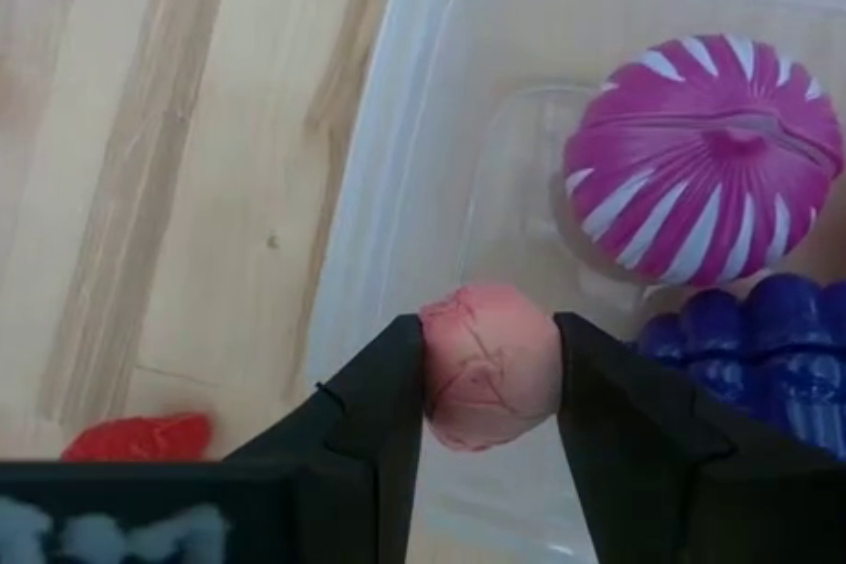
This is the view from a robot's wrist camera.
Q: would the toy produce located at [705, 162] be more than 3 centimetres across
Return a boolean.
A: true
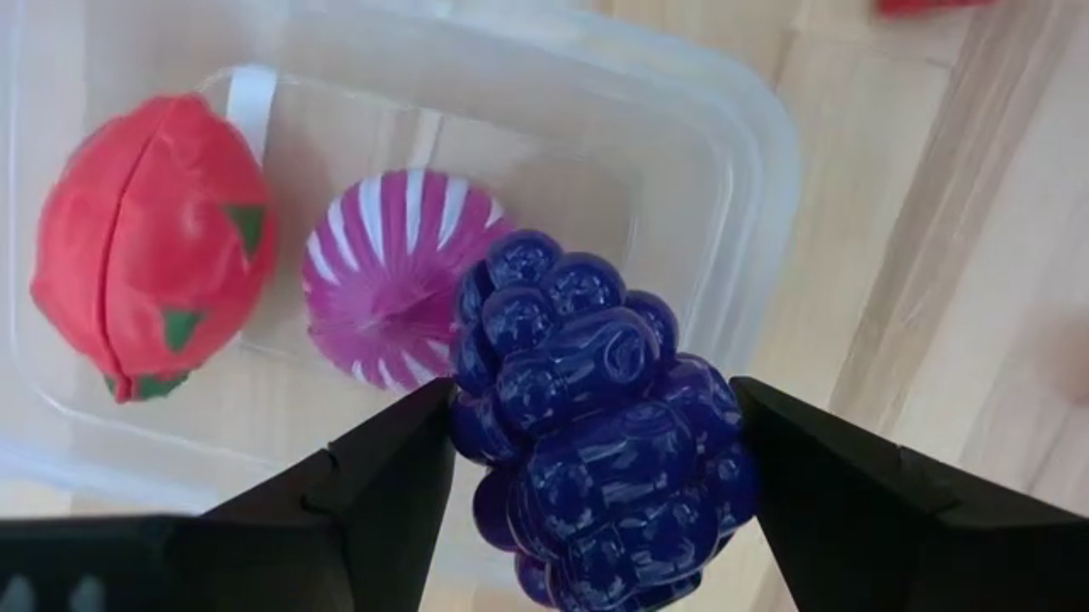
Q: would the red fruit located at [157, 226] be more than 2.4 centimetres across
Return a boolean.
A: true
